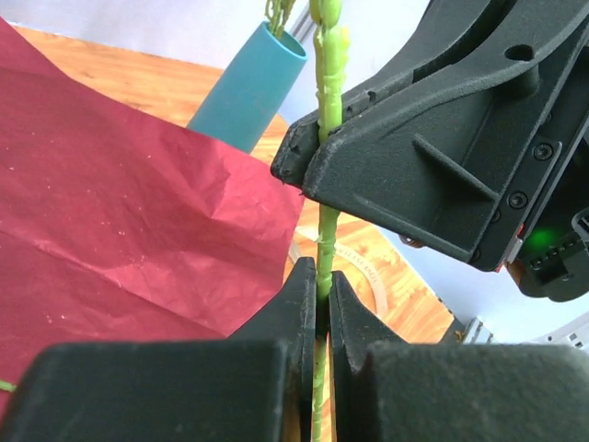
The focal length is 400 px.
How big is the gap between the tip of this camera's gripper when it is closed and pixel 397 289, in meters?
0.570

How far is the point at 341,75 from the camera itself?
7.8 centimetres

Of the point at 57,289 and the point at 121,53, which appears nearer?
the point at 57,289

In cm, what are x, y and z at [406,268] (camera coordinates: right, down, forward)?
(21.8, 9.2, 75.5)

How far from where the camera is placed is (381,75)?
0.103m

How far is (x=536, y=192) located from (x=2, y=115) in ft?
1.699

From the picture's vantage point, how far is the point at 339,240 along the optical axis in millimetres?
684

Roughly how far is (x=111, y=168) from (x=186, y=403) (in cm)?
50.5

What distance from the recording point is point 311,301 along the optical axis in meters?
0.105

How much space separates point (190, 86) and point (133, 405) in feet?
2.542

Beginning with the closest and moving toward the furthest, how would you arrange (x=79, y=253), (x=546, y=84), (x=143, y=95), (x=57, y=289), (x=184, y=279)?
(x=546, y=84), (x=57, y=289), (x=79, y=253), (x=184, y=279), (x=143, y=95)

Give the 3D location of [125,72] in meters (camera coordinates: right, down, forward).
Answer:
(-0.264, -0.233, 0.647)

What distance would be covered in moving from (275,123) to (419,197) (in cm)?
77.3

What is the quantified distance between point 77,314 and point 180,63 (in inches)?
22.58

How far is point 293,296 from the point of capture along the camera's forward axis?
108 millimetres

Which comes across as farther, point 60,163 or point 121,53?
point 121,53

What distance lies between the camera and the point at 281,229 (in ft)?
1.807

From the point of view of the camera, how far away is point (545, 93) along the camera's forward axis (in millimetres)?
122

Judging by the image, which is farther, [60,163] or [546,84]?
[60,163]

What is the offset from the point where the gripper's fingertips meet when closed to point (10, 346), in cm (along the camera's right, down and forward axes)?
(-22.2, 7.3, 16.0)

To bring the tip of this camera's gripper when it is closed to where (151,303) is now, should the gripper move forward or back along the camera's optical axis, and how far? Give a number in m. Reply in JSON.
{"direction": "forward", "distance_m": 0.250}

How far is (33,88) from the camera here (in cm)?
50.2

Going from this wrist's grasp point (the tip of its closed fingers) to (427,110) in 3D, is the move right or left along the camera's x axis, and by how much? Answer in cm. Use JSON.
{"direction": "right", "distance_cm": 2.1}

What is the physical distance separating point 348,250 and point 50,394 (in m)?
0.642

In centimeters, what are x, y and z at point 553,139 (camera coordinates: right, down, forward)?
(9.1, -2.9, 13.2)

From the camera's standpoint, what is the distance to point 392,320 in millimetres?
613

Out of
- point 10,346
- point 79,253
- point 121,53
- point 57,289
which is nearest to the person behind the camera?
point 10,346
